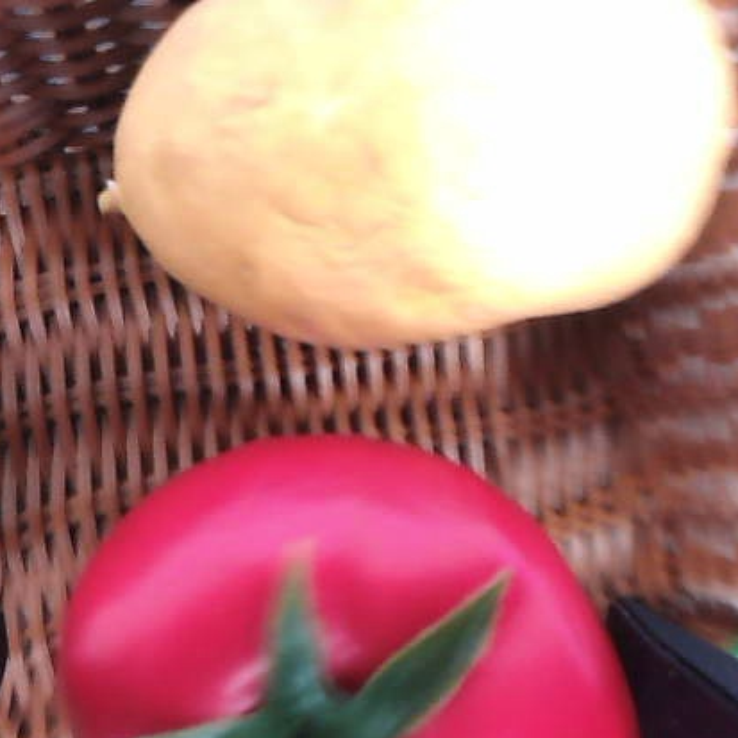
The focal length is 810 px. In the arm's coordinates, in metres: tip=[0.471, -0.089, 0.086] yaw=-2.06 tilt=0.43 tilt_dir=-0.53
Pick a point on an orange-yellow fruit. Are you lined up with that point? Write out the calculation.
Orange-yellow fruit: pixel (431, 150)
Where the gripper would land: (316, 625)
Error right in the image ≈ 0.016 m
Error up in the image ≈ 0.064 m
Image right, in the arm's axes = (cos(yaw), sin(yaw)) = (cos(-2.06), sin(-2.06)) = (-0.470, -0.883)
Image up, in the arm's axes = (-sin(yaw), cos(yaw)) = (0.883, -0.470)
Move = error right × image right + error up × image up = 0.016 × (-0.470, -0.883) + 0.064 × (0.883, -0.470) = (0.049, -0.044) m
Target = tip + move = (0.471, -0.089) + (0.049, -0.044) = (0.520, -0.133) m
Distance to move = √(0.049² + (-0.044)²) = 0.066 m
Lined up (within 0.02 m)? 0.066 ≥ 0.02, so no
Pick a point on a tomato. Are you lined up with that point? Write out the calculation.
Tomato: pixel (342, 663)
Where the gripper would land: (316, 625)
Error right in the image ≈ 0.004 m
Error up in the image ≈ 0.000 m
Image right, in the arm's axes = (cos(yaw), sin(yaw)) = (cos(-2.06), sin(-2.06)) = (-0.470, -0.883)
Image up, in the arm's axes = (-sin(yaw), cos(yaw)) = (0.883, -0.470)
Move = error right × image right + error up × image up = 0.004 × (-0.470, -0.883) + 0.000 × (0.883, -0.470) = (-0.002, -0.004) m
Target = tip + move = (0.471, -0.089) + (-0.002, -0.004) = (0.469, -0.093) m
Distance to move = √((-0.002)² + (-0.004)²) = 0.004 m
Lined up (within 0.02 m)? 0.004 < 0.02, so yes
